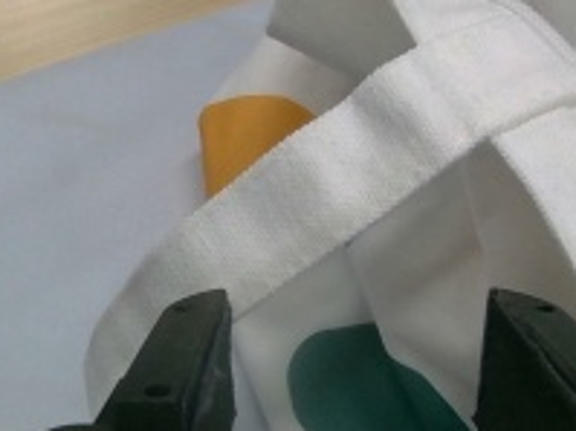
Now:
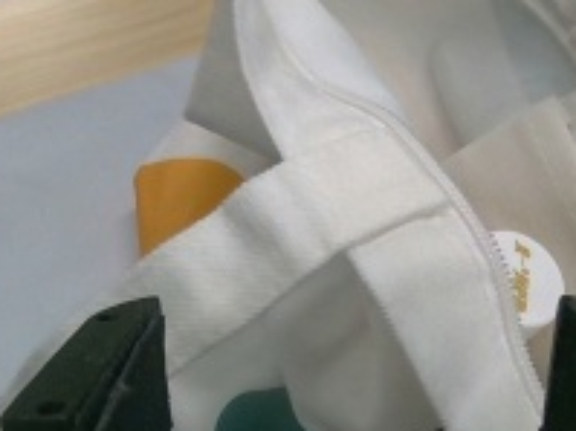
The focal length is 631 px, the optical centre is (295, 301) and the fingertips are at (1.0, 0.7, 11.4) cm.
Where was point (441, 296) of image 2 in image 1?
out of view
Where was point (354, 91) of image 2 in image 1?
out of view
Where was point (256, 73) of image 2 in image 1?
out of view
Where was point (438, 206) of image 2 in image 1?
out of view
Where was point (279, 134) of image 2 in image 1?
[410, 18]
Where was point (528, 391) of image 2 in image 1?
out of view
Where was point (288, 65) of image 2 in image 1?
out of view
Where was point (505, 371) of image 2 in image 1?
out of view
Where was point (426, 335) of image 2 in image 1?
out of view
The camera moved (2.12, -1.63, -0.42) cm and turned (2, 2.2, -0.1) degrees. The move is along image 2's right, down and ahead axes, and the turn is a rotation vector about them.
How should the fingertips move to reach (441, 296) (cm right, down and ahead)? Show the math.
Same point in image 1: out of view, so can't triangulate
Depth ~ 12.3 cm
Right of the camera = (x - centre x) * depth / focal length = (441 - 295) * 12.3 / 631 = 2.8 cm
Down from the camera = (y - centre y) * depth / focal length = (296 - 301) * 12.3 / 631 = -0.1 cm
From the fingertips = (right, down, depth) - fingertips = (2.8, -0.1, 12.3) - (1.0, 0.7, 11.4) = (1.8, -0.8, 0.9) cm
Between the fingers? maybe
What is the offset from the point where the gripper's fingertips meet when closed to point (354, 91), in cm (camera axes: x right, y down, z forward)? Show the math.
Same point in image 1: out of view, so can't triangulate
Depth ~ 14.7 cm
Right of the camera = (x - centre x) * depth / focal length = (354 - 295) * 14.7 / 631 = 1.4 cm
Down from the camera = (y - centre y) * depth / focal length = (91 - 301) * 14.7 / 631 = -4.9 cm
From the fingertips = (right, down, depth) - fingertips = (1.4, -4.9, 14.7) - (1.0, 0.7, 11.4) = (0.4, -5.6, 3.3) cm
Between the fingers? no
